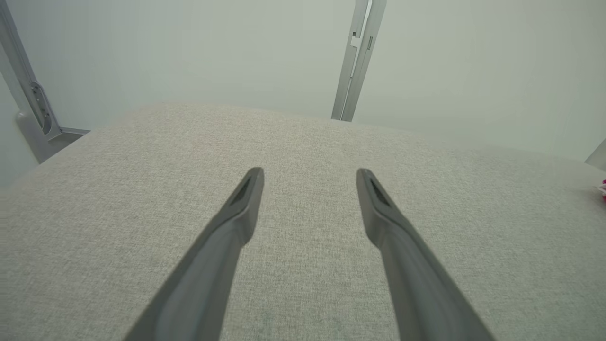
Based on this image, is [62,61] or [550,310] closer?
[550,310]

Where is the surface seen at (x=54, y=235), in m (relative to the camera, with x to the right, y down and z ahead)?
(-0.214, 0.062, 0.187)

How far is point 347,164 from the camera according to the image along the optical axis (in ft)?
1.037

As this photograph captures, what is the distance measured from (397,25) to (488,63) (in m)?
0.306

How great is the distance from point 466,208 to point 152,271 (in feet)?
1.087

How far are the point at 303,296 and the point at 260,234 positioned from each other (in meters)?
0.065

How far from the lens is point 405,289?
6.1cm

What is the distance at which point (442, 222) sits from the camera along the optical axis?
250 mm

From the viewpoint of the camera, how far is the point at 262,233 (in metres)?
0.212

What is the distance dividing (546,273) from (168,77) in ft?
3.021

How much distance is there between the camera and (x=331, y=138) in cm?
37.4

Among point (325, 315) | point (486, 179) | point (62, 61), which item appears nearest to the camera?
point (325, 315)

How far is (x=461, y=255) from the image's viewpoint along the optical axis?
0.220 meters

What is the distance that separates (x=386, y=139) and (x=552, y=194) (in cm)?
26.0

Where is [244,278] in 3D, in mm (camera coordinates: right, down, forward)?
(-46, 91, 181)

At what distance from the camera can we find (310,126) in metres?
0.407

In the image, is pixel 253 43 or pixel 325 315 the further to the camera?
pixel 253 43

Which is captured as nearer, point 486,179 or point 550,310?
point 550,310

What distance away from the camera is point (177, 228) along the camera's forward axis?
206 mm

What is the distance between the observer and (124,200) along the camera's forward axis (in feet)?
0.733

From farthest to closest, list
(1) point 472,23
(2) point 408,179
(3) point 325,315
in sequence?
(1) point 472,23 → (2) point 408,179 → (3) point 325,315

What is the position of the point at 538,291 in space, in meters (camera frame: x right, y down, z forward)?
(0.219, 0.118, 0.200)

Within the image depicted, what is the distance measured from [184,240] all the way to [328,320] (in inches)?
5.29
